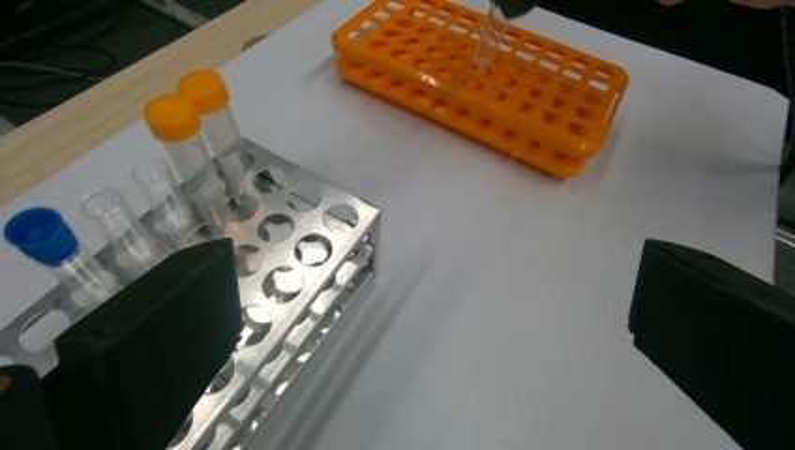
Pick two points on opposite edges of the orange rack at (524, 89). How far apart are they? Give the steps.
Actual size ≈ 24.1 cm
Edge pixels: (345, 22), (607, 130)
Size in the image = √((607 − 345)² + (130 − 22)²) = 283 px
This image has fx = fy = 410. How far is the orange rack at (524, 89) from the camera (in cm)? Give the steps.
Distance from the camera = focal length × actual size ÷ size in the image = 410 × 24.1 ÷ 283 = 34.9 cm
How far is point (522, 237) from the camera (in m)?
0.308
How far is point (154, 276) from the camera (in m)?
0.071
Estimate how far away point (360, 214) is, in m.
0.218
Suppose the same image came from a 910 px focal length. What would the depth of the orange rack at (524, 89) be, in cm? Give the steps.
Distance from the camera = focal length × actual size ÷ size in the image = 910 × 24.1 ÷ 283 = 77.5 cm
